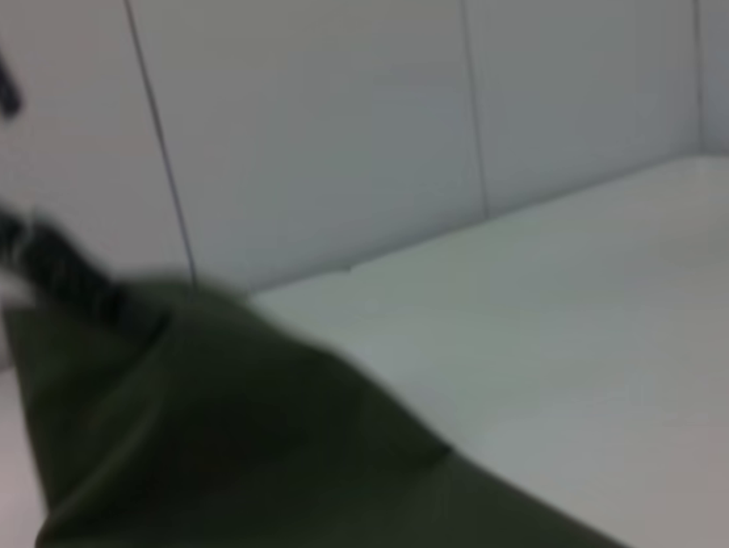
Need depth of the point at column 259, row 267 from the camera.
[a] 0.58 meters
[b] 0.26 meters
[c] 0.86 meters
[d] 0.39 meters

[c] 0.86 meters

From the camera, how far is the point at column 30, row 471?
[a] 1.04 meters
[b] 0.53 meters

[b] 0.53 meters

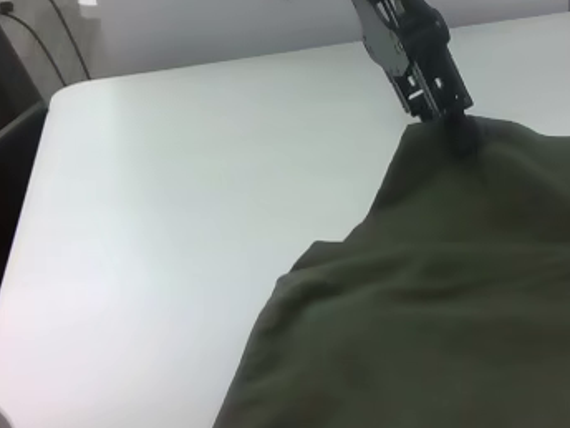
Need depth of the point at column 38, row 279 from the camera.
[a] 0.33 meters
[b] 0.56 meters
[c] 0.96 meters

[b] 0.56 meters

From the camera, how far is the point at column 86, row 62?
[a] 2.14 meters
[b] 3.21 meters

[a] 2.14 meters

